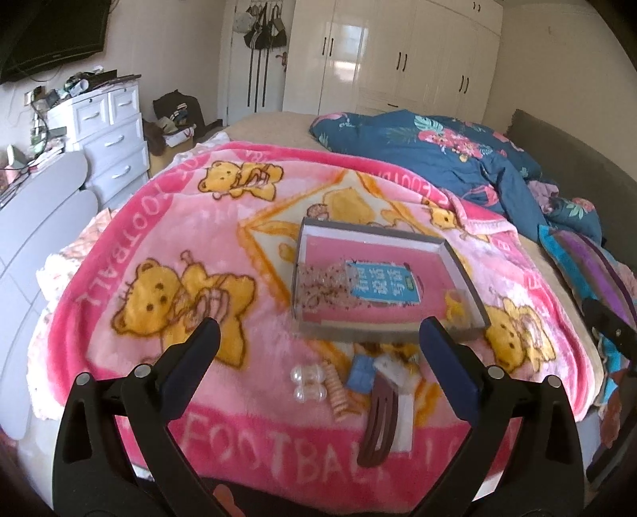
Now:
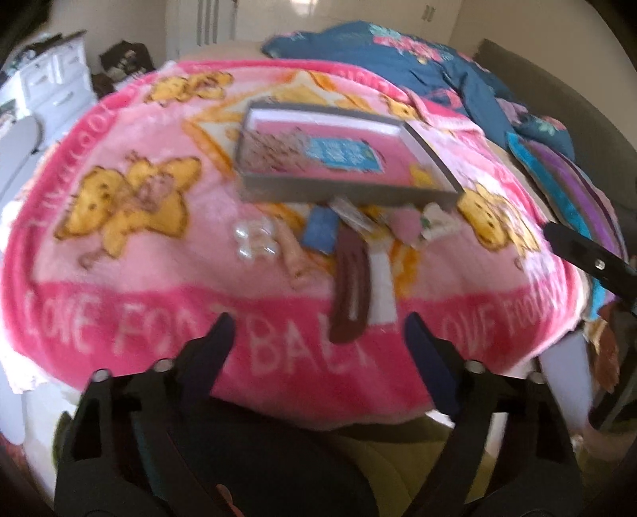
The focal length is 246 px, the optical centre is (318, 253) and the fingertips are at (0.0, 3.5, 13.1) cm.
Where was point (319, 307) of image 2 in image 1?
[353, 437]
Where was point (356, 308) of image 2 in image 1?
[381, 441]
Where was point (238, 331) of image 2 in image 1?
[288, 451]
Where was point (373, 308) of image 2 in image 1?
[395, 439]
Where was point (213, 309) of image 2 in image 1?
[269, 435]
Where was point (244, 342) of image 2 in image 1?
[292, 459]
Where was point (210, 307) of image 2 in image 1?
[268, 433]
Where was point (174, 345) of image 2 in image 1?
[236, 457]
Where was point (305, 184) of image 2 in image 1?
[352, 332]
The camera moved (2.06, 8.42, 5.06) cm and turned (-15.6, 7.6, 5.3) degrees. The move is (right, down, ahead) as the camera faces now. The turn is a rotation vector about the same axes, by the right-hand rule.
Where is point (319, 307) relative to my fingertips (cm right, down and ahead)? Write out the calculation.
In image 1: (353, 437)
Lens distortion: too large to triangulate
Estimated depth ≈ 20.3 cm
Right of the camera = (x − centre x) × depth ÷ focal length = (319 − 318) × 20.3 ÷ 246 = 0.1 cm
Down from the camera = (y − centre y) × depth ÷ focal length = (307 − 253) × 20.3 ÷ 246 = 4.5 cm
Offset = (right, down, depth) − fingertips = (0.1, 4.5, 20.3) − (0.0, 3.5, 13.1) = (0.1, 1.0, 7.2) cm
Would the fingertips close on that exact spot? no
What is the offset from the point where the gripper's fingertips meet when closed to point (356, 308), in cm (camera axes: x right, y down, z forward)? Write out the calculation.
In image 1: (381, 441)
Lens distortion: too large to triangulate
Estimated depth ≈ 19.1 cm
Right of the camera = (x − centre x) × depth ÷ focal length = (356 − 318) × 19.1 ÷ 246 = 3.0 cm
Down from the camera = (y − centre y) × depth ÷ focal length = (308 − 253) × 19.1 ÷ 246 = 4.3 cm
Offset = (right, down, depth) − fingertips = (3.0, 4.3, 19.1) − (0.0, 3.5, 13.1) = (3.0, 0.8, 6.0) cm
Would the fingertips close on that exact spot? no
